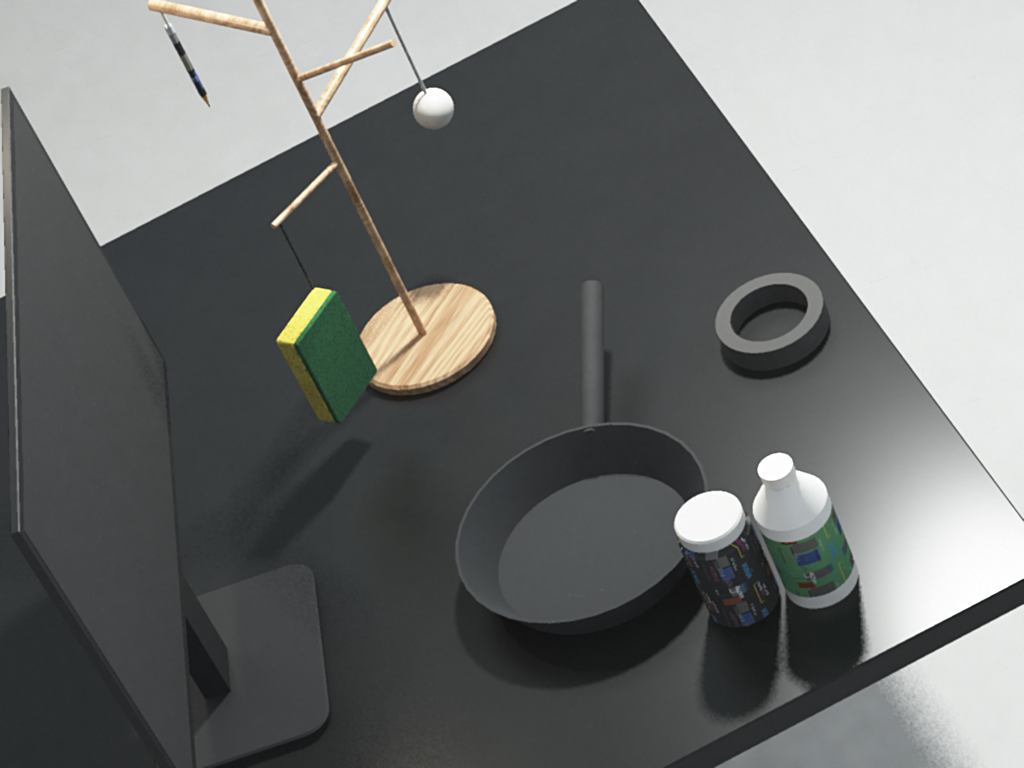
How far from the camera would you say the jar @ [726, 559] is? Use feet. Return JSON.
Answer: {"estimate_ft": 9.6}
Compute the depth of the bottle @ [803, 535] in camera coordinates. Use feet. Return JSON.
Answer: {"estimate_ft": 9.6}
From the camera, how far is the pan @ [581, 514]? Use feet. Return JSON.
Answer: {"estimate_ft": 10.4}
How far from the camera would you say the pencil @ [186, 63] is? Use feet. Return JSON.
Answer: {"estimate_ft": 10.7}
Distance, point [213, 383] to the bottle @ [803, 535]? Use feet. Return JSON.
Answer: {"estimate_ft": 2.6}
